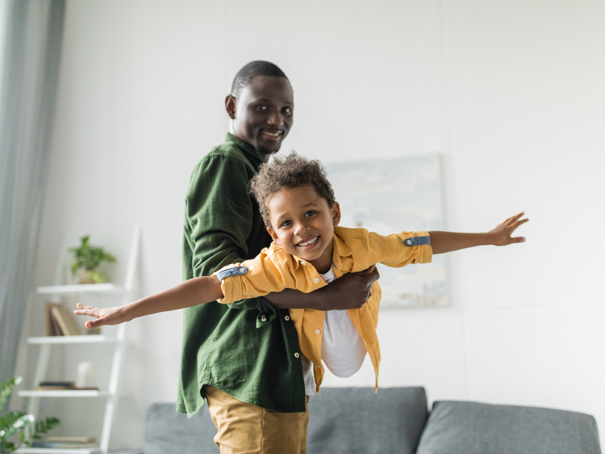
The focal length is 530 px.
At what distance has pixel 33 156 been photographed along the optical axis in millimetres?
3185

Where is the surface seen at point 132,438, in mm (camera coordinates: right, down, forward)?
(-935, 1158, 2899)

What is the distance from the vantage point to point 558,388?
2475mm

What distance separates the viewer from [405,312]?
268 centimetres

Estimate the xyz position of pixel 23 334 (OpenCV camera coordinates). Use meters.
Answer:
(-1.63, 0.63, 3.09)

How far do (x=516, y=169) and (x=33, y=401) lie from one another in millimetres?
2853

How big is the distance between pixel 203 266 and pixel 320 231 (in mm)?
268

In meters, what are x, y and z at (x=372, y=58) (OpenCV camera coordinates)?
(0.39, -0.94, 2.96)

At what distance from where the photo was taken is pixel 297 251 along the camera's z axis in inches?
45.8

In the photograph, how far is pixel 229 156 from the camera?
129 cm

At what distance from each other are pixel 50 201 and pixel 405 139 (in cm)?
219

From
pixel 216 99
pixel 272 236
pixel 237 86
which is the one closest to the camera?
pixel 272 236

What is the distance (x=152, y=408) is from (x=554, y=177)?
228 centimetres

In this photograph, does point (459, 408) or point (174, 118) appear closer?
point (459, 408)

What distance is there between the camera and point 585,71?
270 centimetres

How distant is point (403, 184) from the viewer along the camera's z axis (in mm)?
2771

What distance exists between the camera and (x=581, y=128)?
266 cm

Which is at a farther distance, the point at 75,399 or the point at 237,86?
the point at 75,399

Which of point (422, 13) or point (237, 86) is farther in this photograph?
point (422, 13)

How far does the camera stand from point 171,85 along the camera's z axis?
10.6 feet

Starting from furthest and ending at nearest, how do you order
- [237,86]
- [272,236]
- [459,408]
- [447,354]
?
[447,354]
[459,408]
[237,86]
[272,236]

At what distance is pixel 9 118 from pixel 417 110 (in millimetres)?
2249

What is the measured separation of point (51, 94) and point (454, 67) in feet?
8.07
